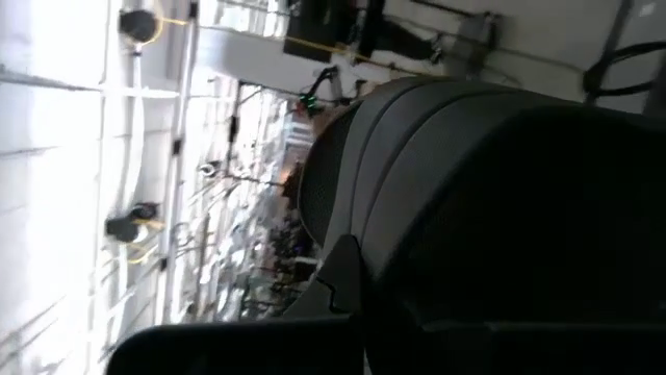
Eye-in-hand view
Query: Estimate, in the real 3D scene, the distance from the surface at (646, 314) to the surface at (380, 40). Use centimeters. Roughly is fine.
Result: 271
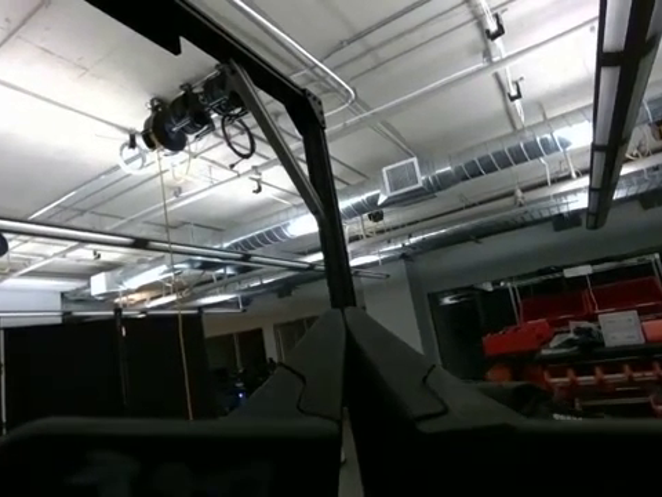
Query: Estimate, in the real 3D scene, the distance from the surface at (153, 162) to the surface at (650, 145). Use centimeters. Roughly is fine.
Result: 418
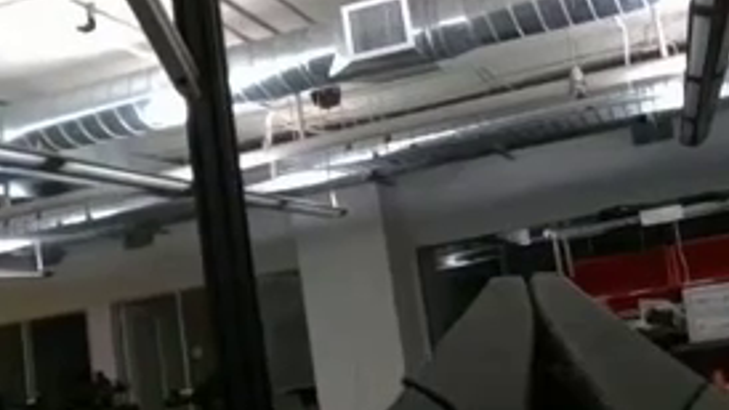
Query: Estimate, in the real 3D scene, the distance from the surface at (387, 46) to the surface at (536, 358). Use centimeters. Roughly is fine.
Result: 394
